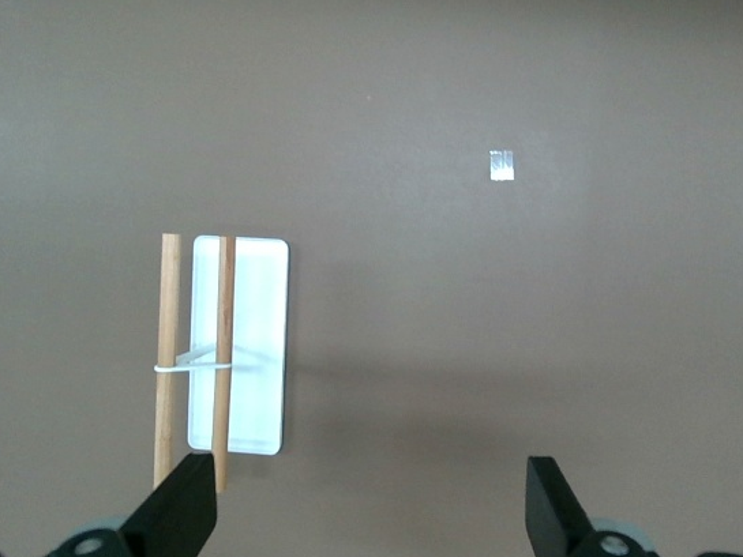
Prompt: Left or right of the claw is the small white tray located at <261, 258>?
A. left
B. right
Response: A.

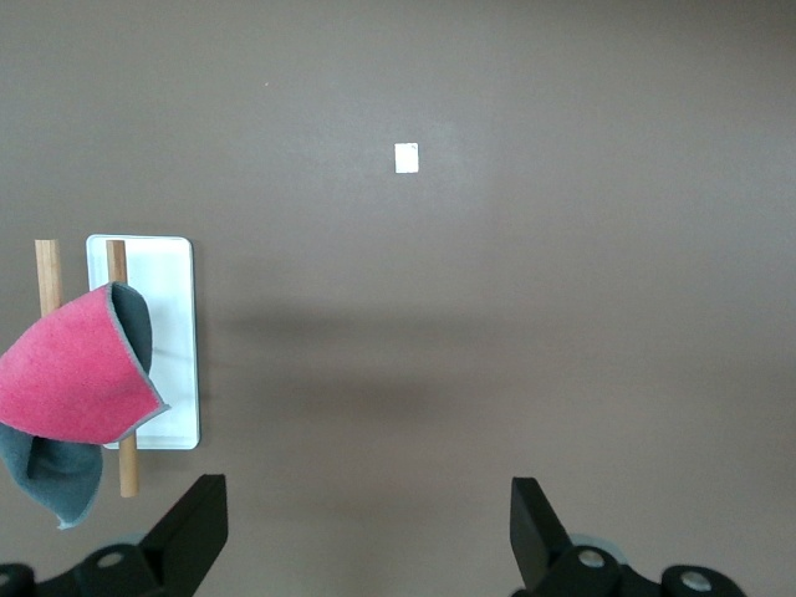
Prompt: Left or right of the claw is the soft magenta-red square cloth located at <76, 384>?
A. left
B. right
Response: A.

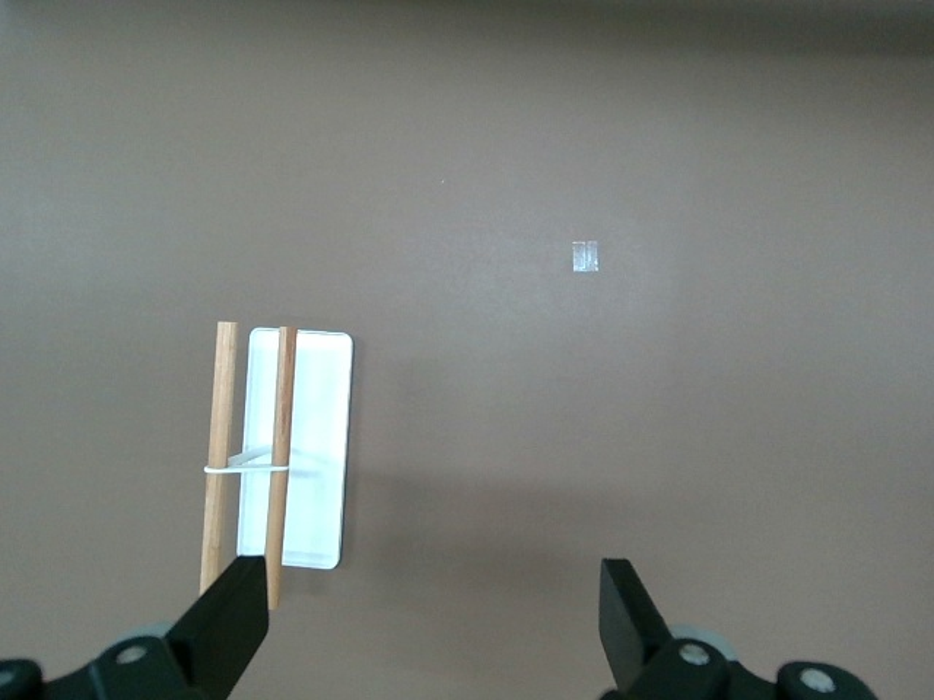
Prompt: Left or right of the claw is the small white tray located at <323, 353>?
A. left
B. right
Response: A.

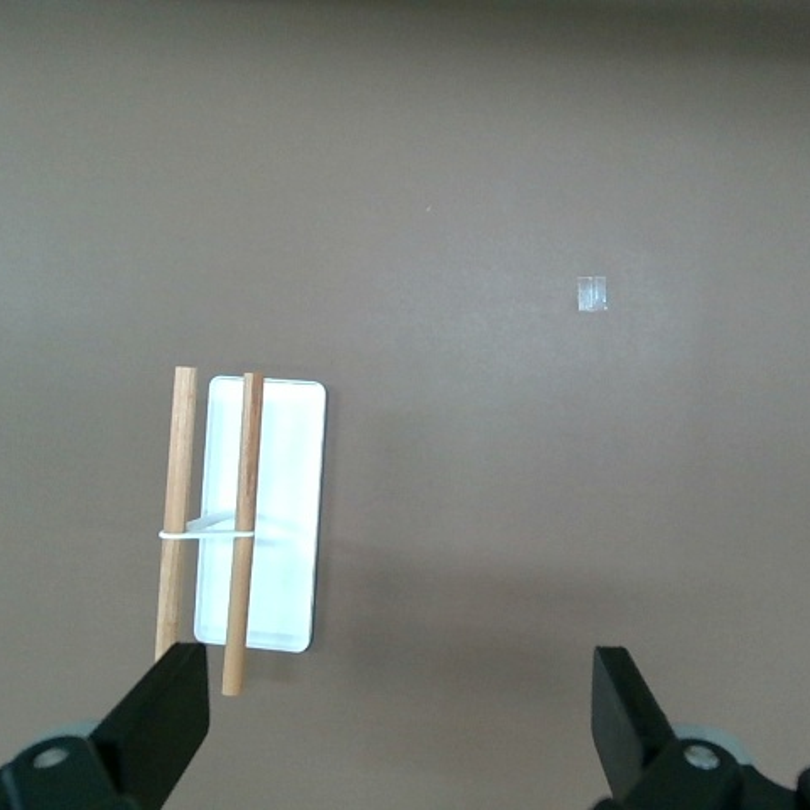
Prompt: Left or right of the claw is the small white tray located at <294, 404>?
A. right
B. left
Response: B.

